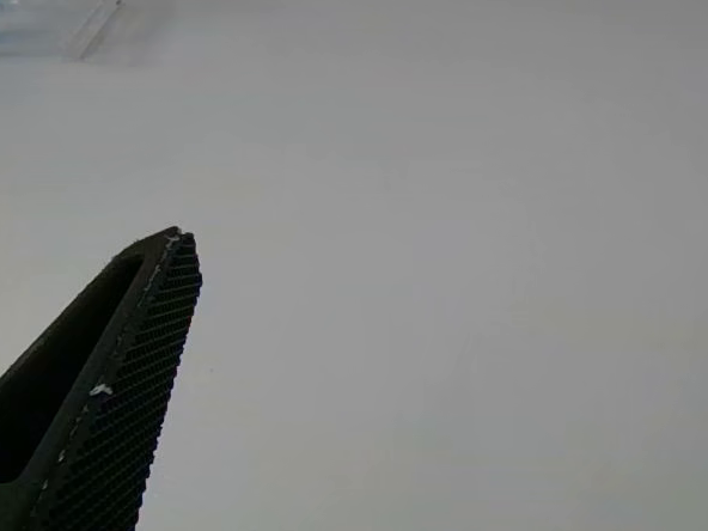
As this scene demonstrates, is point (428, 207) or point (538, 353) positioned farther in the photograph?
point (428, 207)

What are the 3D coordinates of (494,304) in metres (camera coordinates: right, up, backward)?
(0.061, -0.017, -0.331)

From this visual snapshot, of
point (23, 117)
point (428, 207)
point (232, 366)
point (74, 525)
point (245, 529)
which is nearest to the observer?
point (74, 525)

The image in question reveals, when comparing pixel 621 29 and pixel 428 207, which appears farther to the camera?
pixel 621 29

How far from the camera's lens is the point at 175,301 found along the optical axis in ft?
0.375

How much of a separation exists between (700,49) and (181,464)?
1.403ft

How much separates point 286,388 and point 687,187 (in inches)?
9.11

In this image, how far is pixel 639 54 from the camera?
19.76 inches

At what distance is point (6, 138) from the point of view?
0.452 metres

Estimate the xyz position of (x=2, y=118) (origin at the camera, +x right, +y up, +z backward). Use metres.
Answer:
(-0.202, 0.085, -0.469)

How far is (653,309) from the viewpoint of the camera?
12.70 inches

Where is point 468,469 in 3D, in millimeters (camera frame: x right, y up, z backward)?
(40, -71, -269)

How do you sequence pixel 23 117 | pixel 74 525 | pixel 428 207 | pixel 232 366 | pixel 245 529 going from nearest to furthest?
pixel 74 525 → pixel 245 529 → pixel 232 366 → pixel 428 207 → pixel 23 117

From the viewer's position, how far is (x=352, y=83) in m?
0.488

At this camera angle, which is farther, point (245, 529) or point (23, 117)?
point (23, 117)

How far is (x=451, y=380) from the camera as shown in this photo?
0.985 ft

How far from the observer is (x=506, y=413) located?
0.940 feet

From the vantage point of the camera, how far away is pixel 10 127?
0.462 meters

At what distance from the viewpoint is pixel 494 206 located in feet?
1.258

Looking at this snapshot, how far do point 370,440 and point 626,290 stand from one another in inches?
5.30

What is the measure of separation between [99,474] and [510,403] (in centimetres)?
22.2

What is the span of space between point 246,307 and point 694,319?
19.0 centimetres

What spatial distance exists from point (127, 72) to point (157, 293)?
1.444 ft
